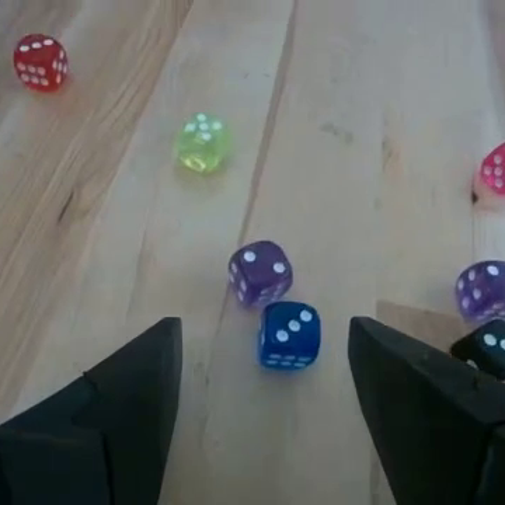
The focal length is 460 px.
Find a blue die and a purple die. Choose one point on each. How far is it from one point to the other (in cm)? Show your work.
Blue die: pixel (289, 337), depth ≈ 11.0 cm
Purple die: pixel (260, 272), depth ≈ 11.8 cm
Difference across the image ≈ 1.7 cm
Depth difference = 11.8 − 11.0 = 0.8 cm
Distance = √(difference across the image² + depth difference²) = √(1.7² + 0.8²) = 1.9 cm
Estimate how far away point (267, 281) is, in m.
0.118
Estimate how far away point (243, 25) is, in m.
0.194
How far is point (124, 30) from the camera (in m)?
0.185
